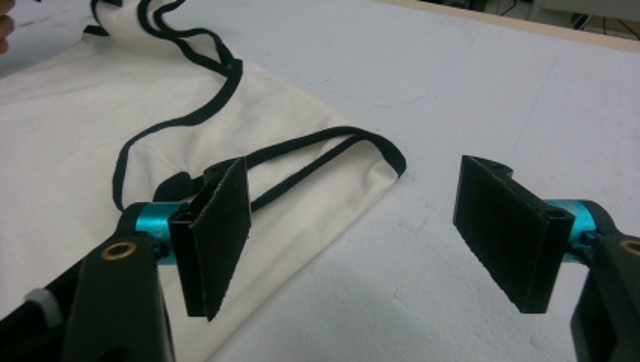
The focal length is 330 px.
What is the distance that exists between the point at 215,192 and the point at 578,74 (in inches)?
12.17

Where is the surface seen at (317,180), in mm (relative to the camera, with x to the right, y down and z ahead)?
(-1, 0, 189)

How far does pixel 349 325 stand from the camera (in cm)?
13.2

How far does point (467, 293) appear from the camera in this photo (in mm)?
139

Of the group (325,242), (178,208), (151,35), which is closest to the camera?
(178,208)

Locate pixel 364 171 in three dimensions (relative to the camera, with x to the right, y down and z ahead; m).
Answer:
(0.026, -0.006, 0.193)

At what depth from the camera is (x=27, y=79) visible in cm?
29.2

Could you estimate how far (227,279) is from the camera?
84mm

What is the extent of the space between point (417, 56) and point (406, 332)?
244 mm

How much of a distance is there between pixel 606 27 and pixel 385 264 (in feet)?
6.887

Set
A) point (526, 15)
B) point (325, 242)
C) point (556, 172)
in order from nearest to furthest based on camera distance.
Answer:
1. point (325, 242)
2. point (556, 172)
3. point (526, 15)

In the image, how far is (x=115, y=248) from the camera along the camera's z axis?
0.067 metres

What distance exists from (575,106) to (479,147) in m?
0.092

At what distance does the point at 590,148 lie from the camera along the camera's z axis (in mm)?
200

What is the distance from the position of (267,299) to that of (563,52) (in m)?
0.328

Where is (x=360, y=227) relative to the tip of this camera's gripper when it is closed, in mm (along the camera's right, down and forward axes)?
(12, 17, 53)

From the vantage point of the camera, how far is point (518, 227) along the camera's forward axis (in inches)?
2.98

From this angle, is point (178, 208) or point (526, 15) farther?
point (526, 15)

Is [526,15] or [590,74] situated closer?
[590,74]

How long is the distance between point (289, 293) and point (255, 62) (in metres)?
0.226

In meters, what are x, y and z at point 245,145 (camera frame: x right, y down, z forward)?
(-0.048, -0.023, 0.214)

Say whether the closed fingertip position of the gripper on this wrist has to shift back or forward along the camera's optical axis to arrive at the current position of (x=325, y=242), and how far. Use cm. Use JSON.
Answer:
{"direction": "forward", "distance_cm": 4.7}

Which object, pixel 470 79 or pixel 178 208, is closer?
pixel 178 208

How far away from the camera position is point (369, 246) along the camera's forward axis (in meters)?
0.157

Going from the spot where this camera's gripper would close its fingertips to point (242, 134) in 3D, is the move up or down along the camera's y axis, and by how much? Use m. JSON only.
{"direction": "up", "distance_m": 0.037}

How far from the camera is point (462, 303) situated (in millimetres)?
136

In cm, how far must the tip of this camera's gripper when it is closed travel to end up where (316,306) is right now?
5.4
